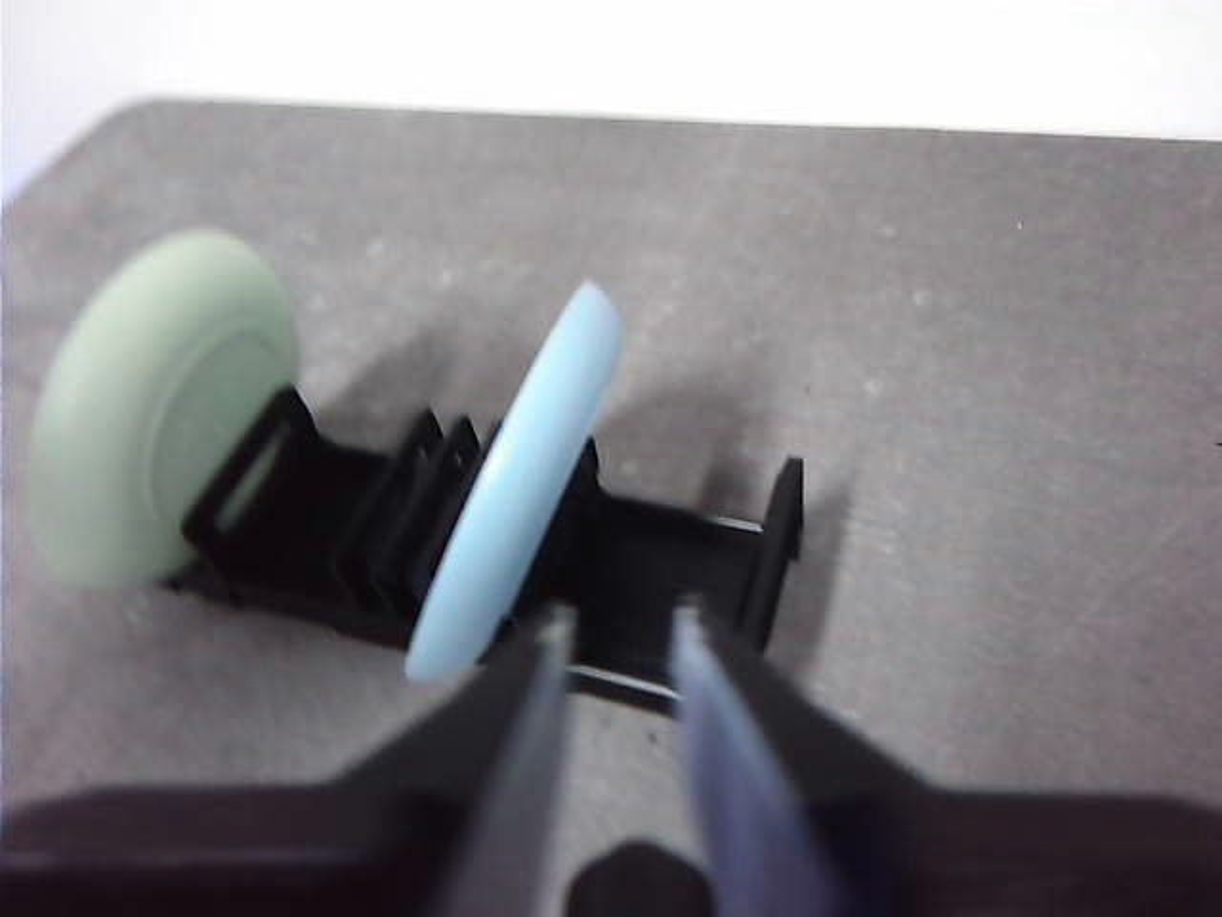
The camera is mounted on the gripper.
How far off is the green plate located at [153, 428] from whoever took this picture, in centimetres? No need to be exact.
41cm
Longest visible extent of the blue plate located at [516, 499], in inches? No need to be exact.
7in
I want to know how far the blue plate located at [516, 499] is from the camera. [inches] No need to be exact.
12in
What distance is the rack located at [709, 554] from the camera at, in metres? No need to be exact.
0.47m
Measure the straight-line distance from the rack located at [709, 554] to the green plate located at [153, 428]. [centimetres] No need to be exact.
28cm
